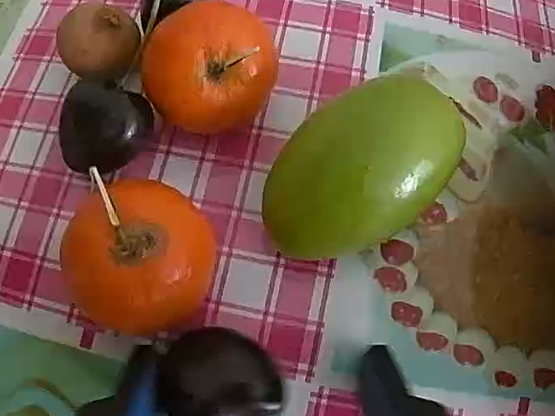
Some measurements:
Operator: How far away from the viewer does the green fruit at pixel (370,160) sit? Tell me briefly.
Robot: Approximately 111 mm.
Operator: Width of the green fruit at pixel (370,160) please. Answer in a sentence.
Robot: I'd say 34 mm.
